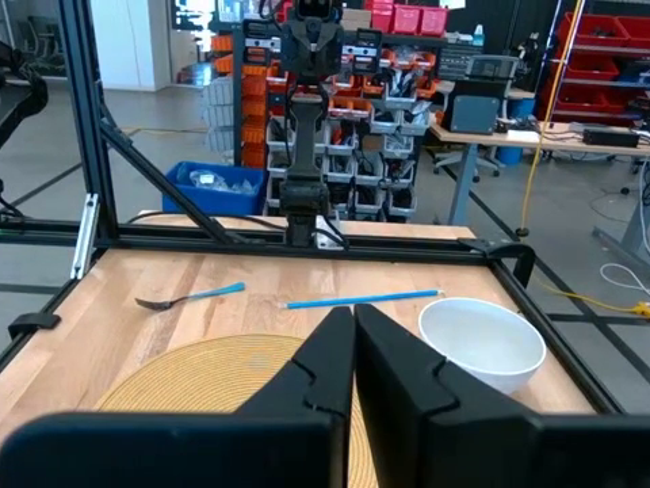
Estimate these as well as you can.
### Checking: how far is the fork at <194, 296> from my camera right now in inches? No need to be exact.
27

### camera to the point at <596, 378> longer than camera to the point at <218, 185>?
No

### Which is closer to the camera if you compare the point at <160, 277> and the point at <11, 305>?
point at <160, 277>

### Am I right that the point at <308, 334> is closer to the camera than the point at <304, 389>, or not?
No

### In three-dimensional space, how far apart are the point at <304, 389> and the point at <160, 277> in inches? No need to be exact.
28

### Say the depth of the point at <331, 163>. Give it in inches. No need to be exact.
94

